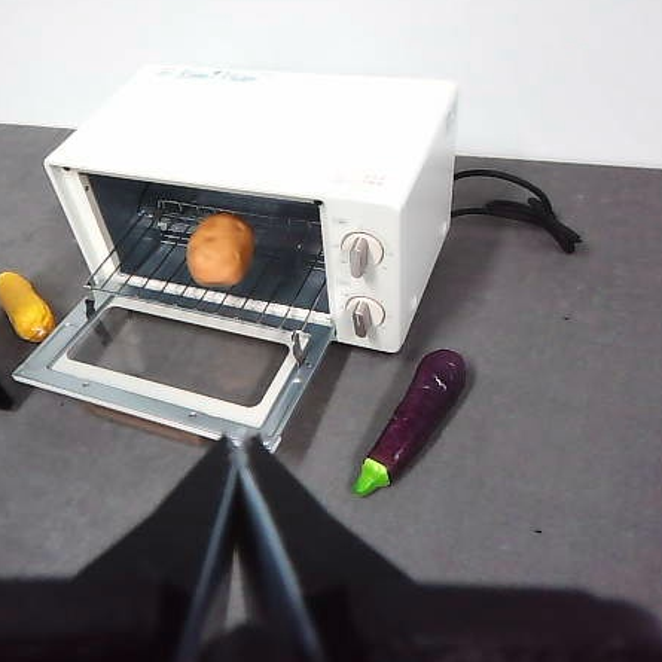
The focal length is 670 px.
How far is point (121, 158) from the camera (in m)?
0.64
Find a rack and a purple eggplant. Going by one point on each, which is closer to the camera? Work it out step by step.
Rack: pixel (280, 293), depth ≈ 68.7 cm
Purple eggplant: pixel (438, 381), depth ≈ 60.3 cm
Compare the depths: 60.3 < 68.7
Closer to the camera: purple eggplant
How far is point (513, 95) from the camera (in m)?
0.83
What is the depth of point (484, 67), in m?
0.82
